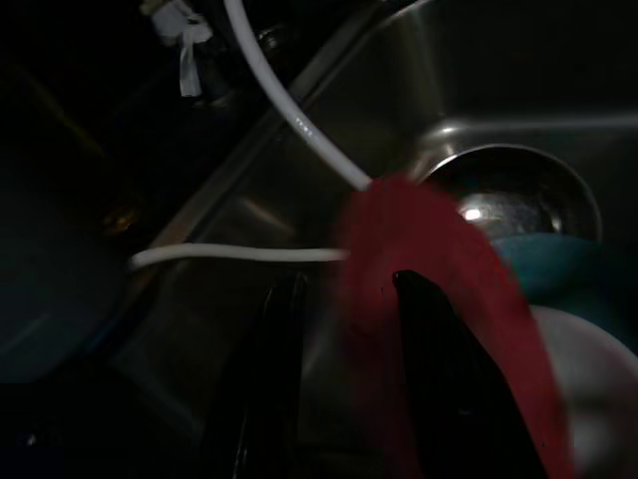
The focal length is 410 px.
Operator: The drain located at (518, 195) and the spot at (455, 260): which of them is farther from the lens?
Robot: drain located at (518, 195)
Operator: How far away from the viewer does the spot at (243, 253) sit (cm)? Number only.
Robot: 30.0
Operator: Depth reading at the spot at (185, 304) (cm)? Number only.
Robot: 29.9
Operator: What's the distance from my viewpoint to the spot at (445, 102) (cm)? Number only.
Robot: 48.3
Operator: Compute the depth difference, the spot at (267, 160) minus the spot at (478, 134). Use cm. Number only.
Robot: -13.2
